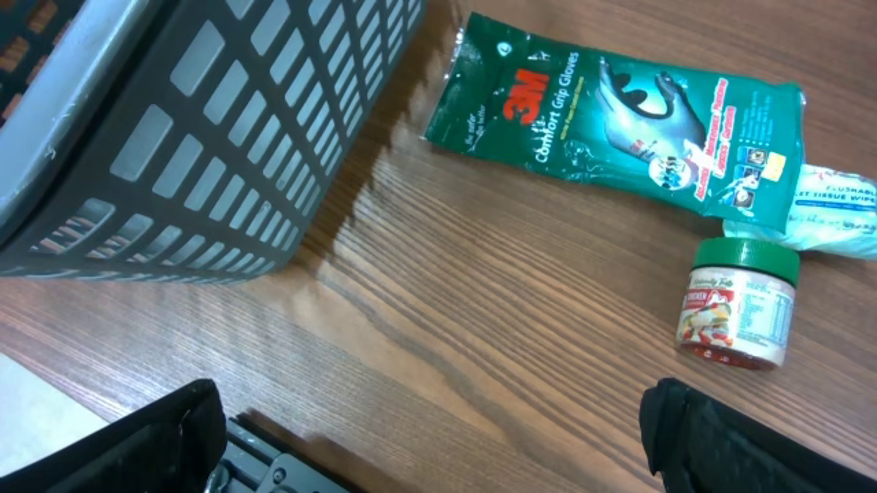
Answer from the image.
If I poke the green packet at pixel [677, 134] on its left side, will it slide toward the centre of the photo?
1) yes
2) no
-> 2) no
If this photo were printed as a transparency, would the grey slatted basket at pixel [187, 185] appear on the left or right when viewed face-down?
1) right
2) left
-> 1) right
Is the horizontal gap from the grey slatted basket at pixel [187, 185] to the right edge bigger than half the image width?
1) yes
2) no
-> 1) yes
